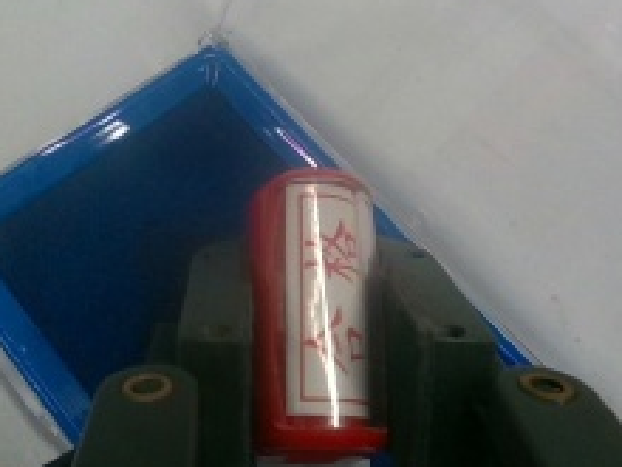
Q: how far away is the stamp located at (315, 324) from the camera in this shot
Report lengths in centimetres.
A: ~8.7 cm
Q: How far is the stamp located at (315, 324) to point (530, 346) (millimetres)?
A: ~87 mm
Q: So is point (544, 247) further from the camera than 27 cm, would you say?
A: no
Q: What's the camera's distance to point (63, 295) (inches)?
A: ~4.8 in
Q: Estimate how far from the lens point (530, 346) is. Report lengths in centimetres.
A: ~15.5 cm
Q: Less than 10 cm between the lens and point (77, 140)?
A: no
